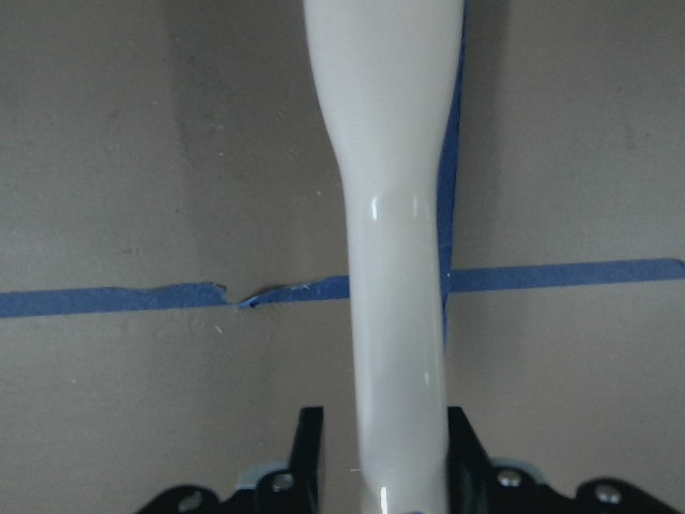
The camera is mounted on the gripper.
range point (x=647, y=291) to point (x=349, y=35) (centimetres) = 17
point (x=350, y=401) distance from point (x=34, y=50) (centimetres) = 17
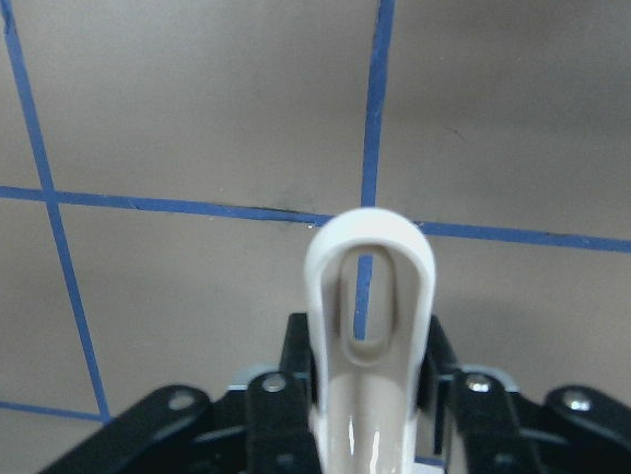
range point (x=554, y=9) to point (x=90, y=41) (centimetres) = 28
point (x=325, y=206) distance from point (x=491, y=188) (centimetres) = 11
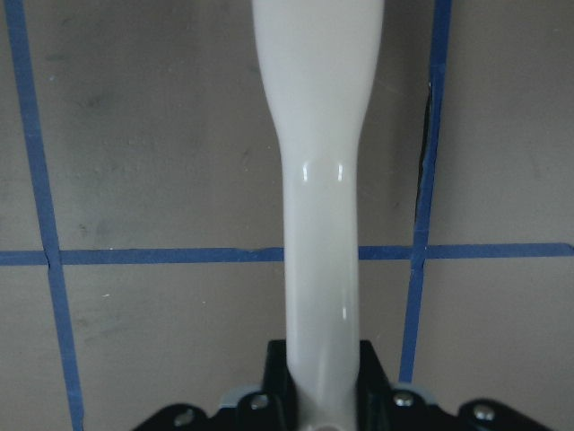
range point (x=477, y=338) to point (x=373, y=281) (centimetres) = 9
point (x=192, y=34) distance from point (x=37, y=116) (centimetres) = 10
